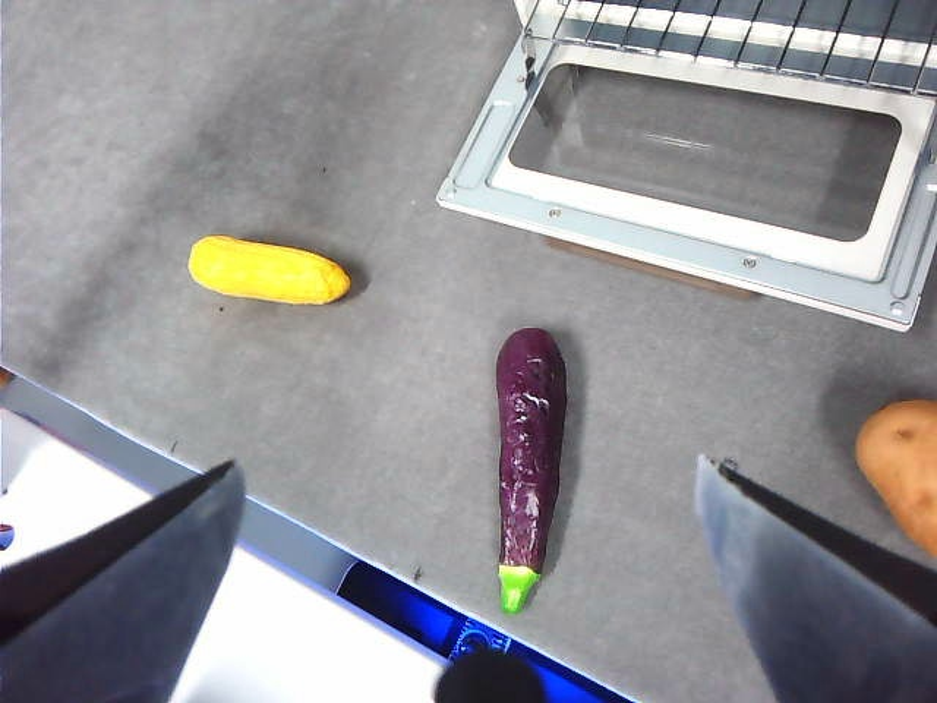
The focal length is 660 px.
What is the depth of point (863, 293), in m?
0.35
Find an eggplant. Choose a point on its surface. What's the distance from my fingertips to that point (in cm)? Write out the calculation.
Where the fingertips would meet: at (479, 476), depth ~ 13.4 cm
Eggplant: at (527, 456), depth ~ 38.7 cm
Forward = object depth - fingertip depth = 38.7 - 13.4 = 25.3 cm
Right of the fingertips ~ 2.8 cm
Down from the fingertips ~ 3.7 cm
Distance = sqrt(forward**2 + right**2 + down**2) = sqrt(25.3**2 + 2.8**2 + 3.7**2) = 25.7 cm
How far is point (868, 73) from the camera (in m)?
0.40
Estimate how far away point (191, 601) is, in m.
0.11
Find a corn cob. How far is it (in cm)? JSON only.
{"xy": [268, 271], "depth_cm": 47.9}
